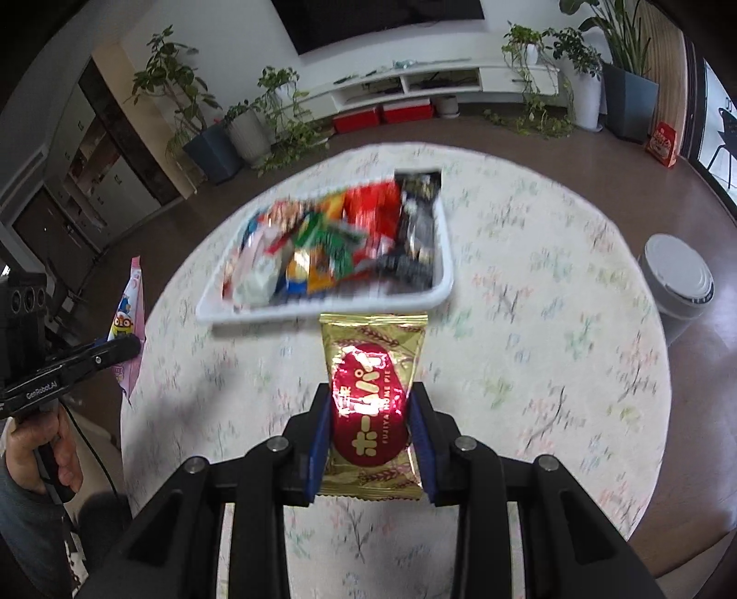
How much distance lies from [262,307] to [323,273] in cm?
7.0

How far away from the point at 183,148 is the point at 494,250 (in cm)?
271.5

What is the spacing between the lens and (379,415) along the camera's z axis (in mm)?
104

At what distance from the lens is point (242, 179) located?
195.3 cm

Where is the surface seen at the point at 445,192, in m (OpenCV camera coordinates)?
(0.089, -0.150, 0.301)

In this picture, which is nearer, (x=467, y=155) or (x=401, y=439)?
(x=401, y=439)

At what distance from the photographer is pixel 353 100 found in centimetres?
165.3

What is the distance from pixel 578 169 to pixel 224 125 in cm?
245.1

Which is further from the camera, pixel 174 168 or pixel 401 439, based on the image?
pixel 174 168

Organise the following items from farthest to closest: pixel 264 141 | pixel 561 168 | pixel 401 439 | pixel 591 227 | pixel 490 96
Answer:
pixel 264 141, pixel 490 96, pixel 561 168, pixel 591 227, pixel 401 439

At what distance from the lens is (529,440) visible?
0.147 metres

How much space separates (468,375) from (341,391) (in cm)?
11.1

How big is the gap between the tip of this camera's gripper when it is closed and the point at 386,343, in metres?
0.026

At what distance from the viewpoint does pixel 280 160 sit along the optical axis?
183.8 cm

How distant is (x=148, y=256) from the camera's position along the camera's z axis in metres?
1.904

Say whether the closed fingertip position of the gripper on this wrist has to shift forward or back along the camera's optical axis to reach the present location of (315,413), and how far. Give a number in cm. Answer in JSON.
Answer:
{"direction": "back", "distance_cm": 3.9}

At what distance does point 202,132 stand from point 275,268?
237.1 cm

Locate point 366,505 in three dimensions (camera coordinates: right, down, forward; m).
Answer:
(-0.002, 0.121, 0.156)

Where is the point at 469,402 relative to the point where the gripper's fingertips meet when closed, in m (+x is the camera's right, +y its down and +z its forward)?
(0.066, 0.018, 0.046)

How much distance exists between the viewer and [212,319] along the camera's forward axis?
259mm

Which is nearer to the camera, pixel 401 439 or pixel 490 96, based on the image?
pixel 401 439

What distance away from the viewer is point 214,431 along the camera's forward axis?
0.714 ft

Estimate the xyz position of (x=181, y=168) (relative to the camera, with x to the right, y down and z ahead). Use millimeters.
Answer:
(-1906, -1529, 2085)

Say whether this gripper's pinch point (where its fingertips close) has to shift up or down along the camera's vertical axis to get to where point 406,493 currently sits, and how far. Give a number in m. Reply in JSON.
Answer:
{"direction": "down", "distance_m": 0.036}

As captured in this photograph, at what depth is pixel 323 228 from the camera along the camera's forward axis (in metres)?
0.225

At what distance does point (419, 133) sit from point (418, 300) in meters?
1.800

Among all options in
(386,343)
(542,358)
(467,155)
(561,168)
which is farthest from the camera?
(561,168)
